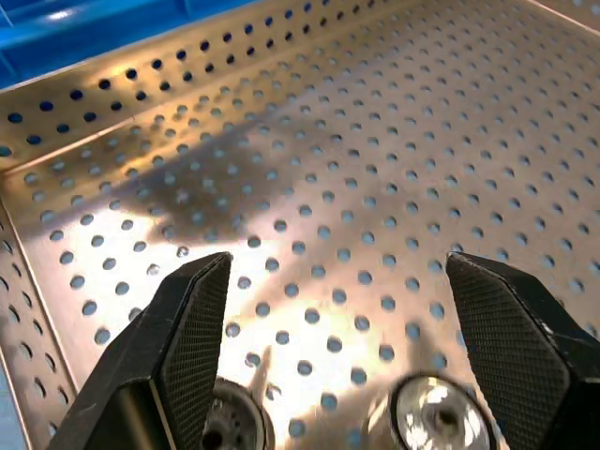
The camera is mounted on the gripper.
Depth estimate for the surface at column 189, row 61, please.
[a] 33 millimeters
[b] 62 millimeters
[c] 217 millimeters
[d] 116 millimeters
c
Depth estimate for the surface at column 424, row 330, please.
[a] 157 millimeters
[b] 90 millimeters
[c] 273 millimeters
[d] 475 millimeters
a
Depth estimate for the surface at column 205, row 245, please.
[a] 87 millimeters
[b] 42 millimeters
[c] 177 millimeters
c
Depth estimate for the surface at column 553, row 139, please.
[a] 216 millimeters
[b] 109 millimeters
a
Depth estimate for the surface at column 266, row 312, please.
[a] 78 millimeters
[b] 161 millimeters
b
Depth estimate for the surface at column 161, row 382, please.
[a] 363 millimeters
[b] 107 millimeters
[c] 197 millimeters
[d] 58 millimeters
d
